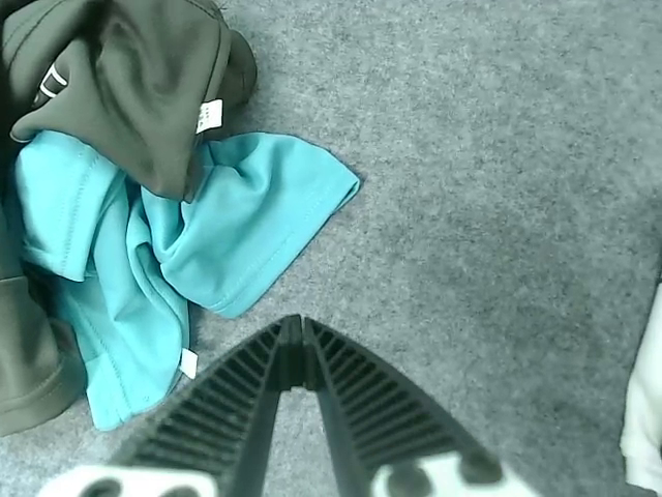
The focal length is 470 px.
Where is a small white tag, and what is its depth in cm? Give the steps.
Position in the image: (210, 118)
Edges: (209, 101), (209, 128)
Apparent size = 128 - 101 = 27 px
Real size ≈ 1.3 cm
Depth = focal length × real size / apparent size = 470 × 1.3 / 27 = 22.6 cm
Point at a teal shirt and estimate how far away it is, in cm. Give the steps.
Position in the image: (129, 253)
Edges: (48, 131), (239, 314)
Apparent size = √((239 - 48)² + (314 - 131)²) = 265 px
Real size ≈ 12.7 cm
Depth = focal length × real size / apparent size = 470 × 12.7 / 265 = 22.5 cm
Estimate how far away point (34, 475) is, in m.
0.26
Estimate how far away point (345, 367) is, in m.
0.11
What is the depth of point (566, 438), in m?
0.25
